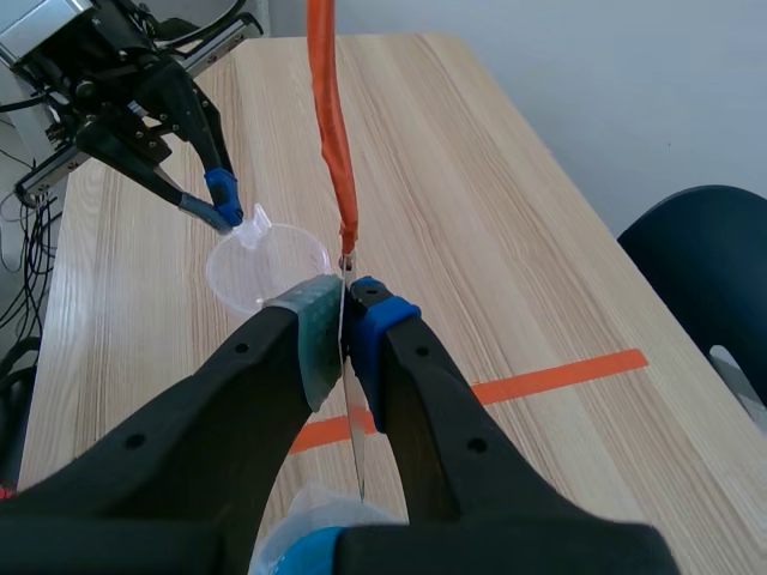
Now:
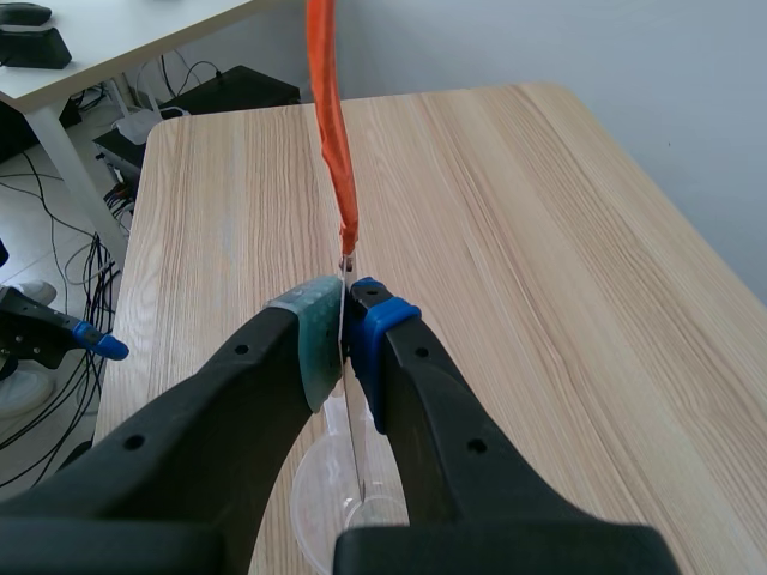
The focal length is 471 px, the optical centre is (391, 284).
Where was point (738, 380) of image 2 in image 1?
[554, 244]
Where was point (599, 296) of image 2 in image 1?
[462, 189]
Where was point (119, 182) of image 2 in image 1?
[55, 122]
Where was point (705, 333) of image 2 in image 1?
[536, 215]
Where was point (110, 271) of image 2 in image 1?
[49, 211]
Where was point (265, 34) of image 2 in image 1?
out of view
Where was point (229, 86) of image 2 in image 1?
[168, 36]
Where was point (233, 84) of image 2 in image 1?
[171, 34]
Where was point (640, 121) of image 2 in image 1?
[531, 79]
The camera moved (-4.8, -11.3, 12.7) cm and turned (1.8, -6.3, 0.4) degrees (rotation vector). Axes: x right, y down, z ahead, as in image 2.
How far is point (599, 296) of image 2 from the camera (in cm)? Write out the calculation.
Same point in image 1: (462, 189)
Lens distortion: small
Without the rotation = (462, 189) rotated by (-1.8, 6.3, -0.4) degrees = (515, 202)
Parallax in y = 202 - 296 = -94 px
Pixels from centre = 202 - 284 = -82 px
Depth = (focal length * move down - pixels from centre * move ahead) / parallax = (471 * (-11.3) - (-82) * 12.7) / (-94) = (-5322.3 - (-1041.4)) / (-94) = -4280.9 / (-94) = 45.5 cm
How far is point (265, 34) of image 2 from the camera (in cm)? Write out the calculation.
Same point in image 1: out of view, so can't triangulate
Depth ≈ 137.9 cm
